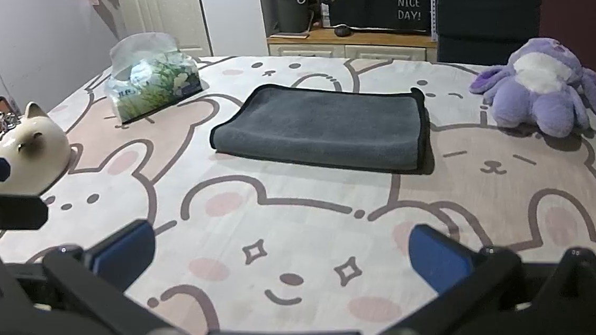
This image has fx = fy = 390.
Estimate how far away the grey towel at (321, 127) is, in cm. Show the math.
True span ≈ 30.4 cm
Endpoints: (219, 125), (427, 130)
Span in the image = √((427 - 219)² + (130 - 125)²) = 208 px
Depth = focal length × true span / span in the image = 390 × 30.4 / 208 = 57.0 cm
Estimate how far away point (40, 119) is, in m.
0.557
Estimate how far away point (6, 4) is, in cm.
90.9
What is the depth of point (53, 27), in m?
1.096
